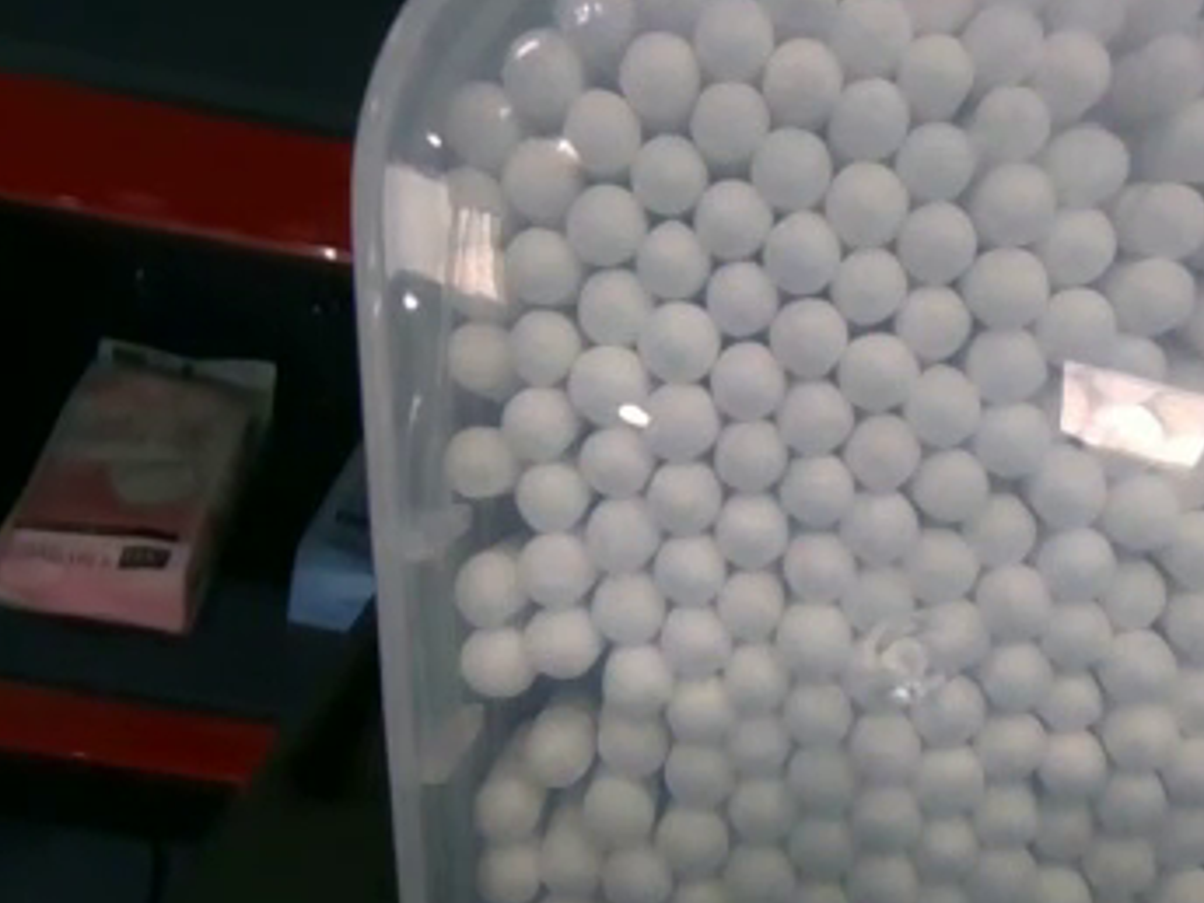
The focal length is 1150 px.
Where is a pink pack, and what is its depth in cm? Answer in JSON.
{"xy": [99, 554], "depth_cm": 67.3}
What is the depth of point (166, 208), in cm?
35.5
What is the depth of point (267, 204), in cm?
35.5
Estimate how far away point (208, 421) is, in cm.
75.1
